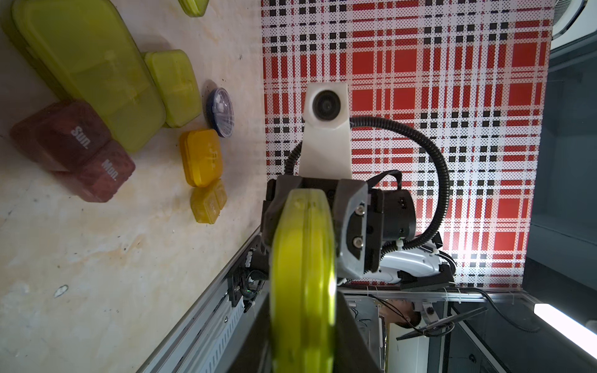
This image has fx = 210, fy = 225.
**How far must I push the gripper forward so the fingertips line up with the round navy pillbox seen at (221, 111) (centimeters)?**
approx. 29.4 centimeters

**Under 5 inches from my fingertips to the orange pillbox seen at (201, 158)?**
no

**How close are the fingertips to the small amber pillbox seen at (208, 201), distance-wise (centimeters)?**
approx. 23.6 centimeters

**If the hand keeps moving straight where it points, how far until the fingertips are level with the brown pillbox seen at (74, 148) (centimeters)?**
approx. 6.4 centimeters

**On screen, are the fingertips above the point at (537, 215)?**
no

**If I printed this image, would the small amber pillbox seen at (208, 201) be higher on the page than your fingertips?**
yes

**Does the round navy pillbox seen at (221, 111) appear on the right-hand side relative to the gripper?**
no

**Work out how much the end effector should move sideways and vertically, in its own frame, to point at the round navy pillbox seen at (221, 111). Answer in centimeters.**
left: 13.1 centimeters, then up: 3.3 centimeters

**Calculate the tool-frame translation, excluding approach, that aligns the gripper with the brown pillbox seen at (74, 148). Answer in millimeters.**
left: 141 millimeters, then up: 48 millimeters

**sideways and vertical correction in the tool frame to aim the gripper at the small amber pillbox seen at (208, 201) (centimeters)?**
left: 12.9 centimeters, then down: 6.3 centimeters

